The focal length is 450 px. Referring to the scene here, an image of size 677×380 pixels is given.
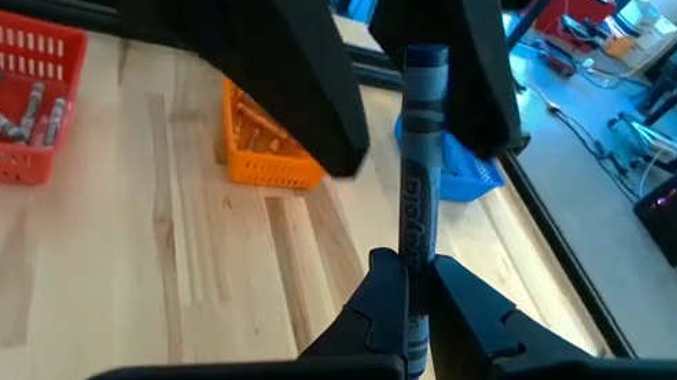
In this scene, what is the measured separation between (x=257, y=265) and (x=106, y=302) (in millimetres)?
121

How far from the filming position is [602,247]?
7.523 ft

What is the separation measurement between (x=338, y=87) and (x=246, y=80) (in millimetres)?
25

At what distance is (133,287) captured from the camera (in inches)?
14.08

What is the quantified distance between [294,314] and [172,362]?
0.104 meters

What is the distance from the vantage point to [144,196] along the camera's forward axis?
1.355 ft

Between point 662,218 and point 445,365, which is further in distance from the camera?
point 662,218

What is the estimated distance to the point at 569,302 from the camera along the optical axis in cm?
55.1

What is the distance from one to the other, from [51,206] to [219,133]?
0.571 ft

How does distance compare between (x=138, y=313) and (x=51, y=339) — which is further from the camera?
(x=138, y=313)

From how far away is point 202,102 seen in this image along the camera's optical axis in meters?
0.517

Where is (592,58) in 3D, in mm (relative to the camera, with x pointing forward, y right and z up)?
(4076, 2468, 1285)

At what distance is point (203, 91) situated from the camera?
0.530 m

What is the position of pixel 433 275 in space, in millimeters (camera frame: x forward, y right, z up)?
(90, 20, -17)

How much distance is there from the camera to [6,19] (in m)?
0.410

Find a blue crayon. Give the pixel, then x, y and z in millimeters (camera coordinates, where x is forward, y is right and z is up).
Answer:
[415, 166], at (87, 15, 5)

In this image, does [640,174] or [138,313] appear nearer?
[138,313]

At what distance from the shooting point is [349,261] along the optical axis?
0.455 m
